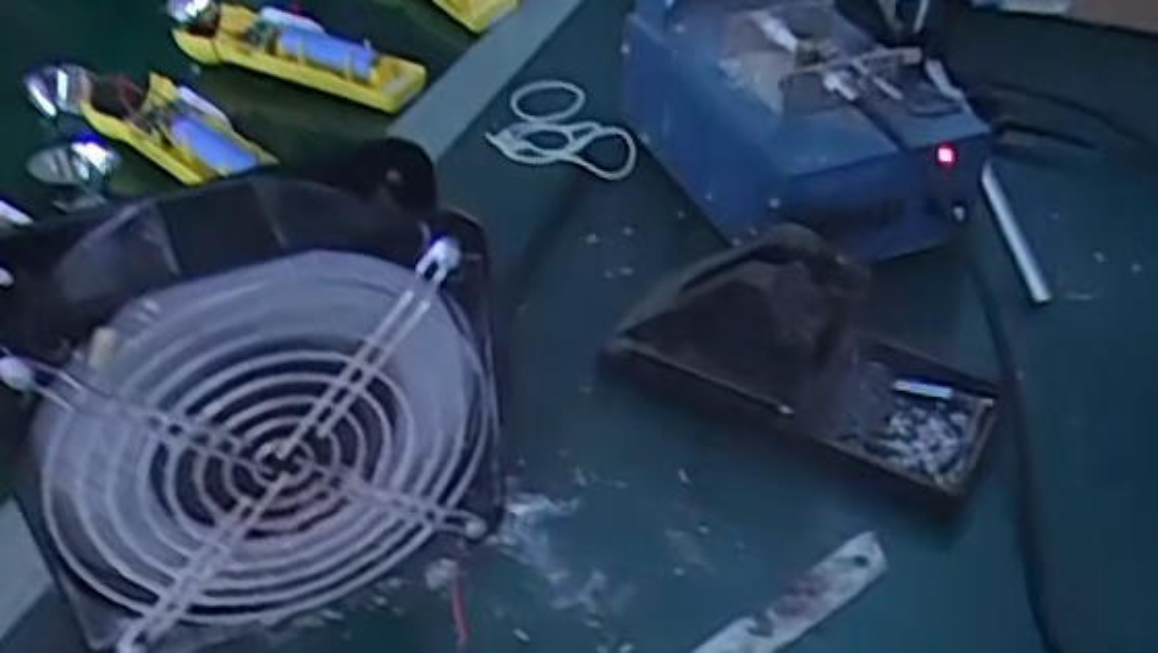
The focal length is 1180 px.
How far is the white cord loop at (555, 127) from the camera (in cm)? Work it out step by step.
Edges: (485, 132), (636, 161)
Real size ≈ 8.7 cm
Apparent size = √((636 − 485)² + (161 − 132)²) = 154 px
Depth = focal length × real size ÷ apparent size = 1180 × 8.7 ÷ 154 = 66.7 cm
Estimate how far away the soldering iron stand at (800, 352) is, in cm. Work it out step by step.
Edges: (634, 306), (982, 458)
Real size ≈ 15.5 cm
Apparent size = √((982 − 634)² + (458 − 306)²) = 380 px
Depth = focal length × real size ÷ apparent size = 1180 × 15.5 ÷ 380 = 48.1 cm
